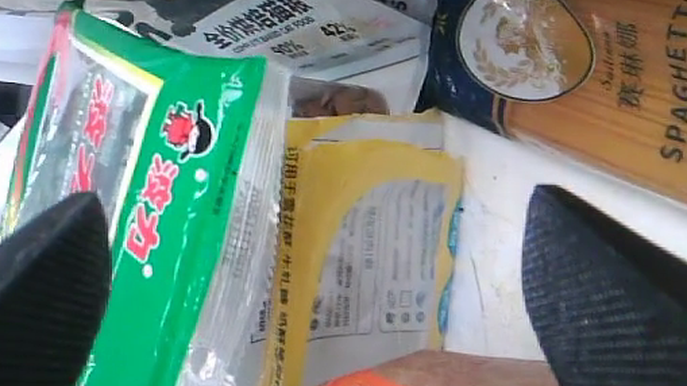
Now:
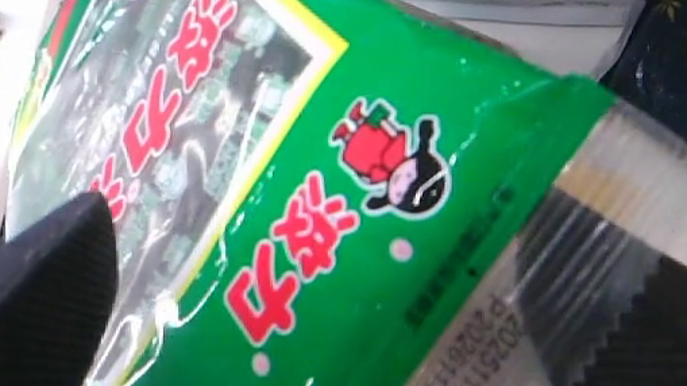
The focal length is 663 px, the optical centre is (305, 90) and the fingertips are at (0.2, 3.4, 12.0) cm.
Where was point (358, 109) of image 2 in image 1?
[170, 112]
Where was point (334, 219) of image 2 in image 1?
[167, 174]
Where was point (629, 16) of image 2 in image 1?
[427, 40]
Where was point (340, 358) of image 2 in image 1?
[185, 246]
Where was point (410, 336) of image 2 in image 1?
[216, 220]
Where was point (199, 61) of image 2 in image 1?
[100, 129]
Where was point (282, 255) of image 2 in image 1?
[148, 206]
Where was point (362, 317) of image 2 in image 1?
[190, 221]
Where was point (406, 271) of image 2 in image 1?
[205, 186]
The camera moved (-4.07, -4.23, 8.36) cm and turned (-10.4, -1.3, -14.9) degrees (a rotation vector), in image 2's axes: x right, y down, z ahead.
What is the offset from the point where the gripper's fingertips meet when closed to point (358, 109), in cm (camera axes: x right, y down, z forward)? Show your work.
Match in image 1: (170, 112)
Lens distortion: small
Corrected for the turn = (170, 112) rotated by (10.4, 1.3, 14.9) degrees = (198, -42)
Shift in x = 198 - 358 = -160 px
Pixels from centre = 198 - 305 = -107 px
Depth = (focal length × move right - pixels from centre × move ahead) / shift = (663 × (-4.07) - (-107) × 8.36) / (-160) = (-2698.41 - (-894.52)) / (-160) = -1803.89 / (-160) = 11.3 cm
Right of the camera = (x - centre x) × depth / focal length = (358 - 305) × 11.3 / 663 = 0.9 cm
Down from the camera = (y - centre y) × depth / focal length = (109 - 90) × 11.3 / 663 = 0.3 cm
Offset = (right, down, depth) - fingertips = (0.9, 0.3, 11.3) - (0.2, 3.4, 12.0) = (0.7, -3.1, -0.7) cm
Between the fingers? no
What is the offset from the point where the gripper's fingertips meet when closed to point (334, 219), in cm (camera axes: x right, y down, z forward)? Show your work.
Match in image 1: (167, 174)
Lens distortion: small
Corrected for the turn = (167, 174) rotated by (10.4, 1.3, 14.9) degrees = (181, 18)
Shift in y = 18 - 219 = -201 px
Pixels from centre = 18 - 90 = -72 px
Depth = (focal length × move down - pixels from centre × move ahead) / shift = (663 × (-4.23) - (-72) × 8.36) / (-201) = (-2804.49 - (-601.92)) / (-201) = -2202.57 / (-201) = 11.0 cm
Right of the camera = (x - centre x) × depth / focal length = (334 - 305) × 11.0 / 663 = 0.5 cm
Down from the camera = (y - centre y) × depth / focal length = (219 - 90) × 11.0 / 663 = 2.1 cm
Offset = (right, down, depth) - fingertips = (0.5, 2.1, 11.0) - (0.2, 3.4, 12.0) = (0.3, -1.3, -1.0) cm
Between the fingers? maybe
